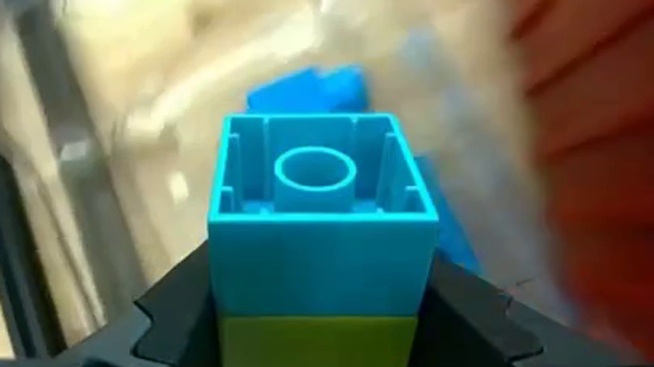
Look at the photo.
Q1. Find the distance between the spot at pixel (55,85) and the camera. Roughly is fine.
A1. 28cm

Q2. Compute the depth of the green block at pixel (318,335) in camera coordinates. Roughly is fine.
A2. 8cm

Q3. What distance is there between the spot at pixel (306,111) and the blue block at pixel (319,191)? Roughly is fine.
A3. 19cm

Q4. Depth estimate for the blue block at pixel (319,191), please. Roughly is fine.
A4. 8cm

Q5. How far into the scene is the spot at pixel (306,111), counting from the camera? Roughly is fine.
A5. 26cm

Q6. Let me know the depth of the spot at pixel (407,237). Roughly is fine.
A6. 7cm

Q7. Not the pixel distance, the real one: how far is the spot at pixel (508,106) from the green block at pixel (318,335)? Roughly is fine.
A7. 24cm

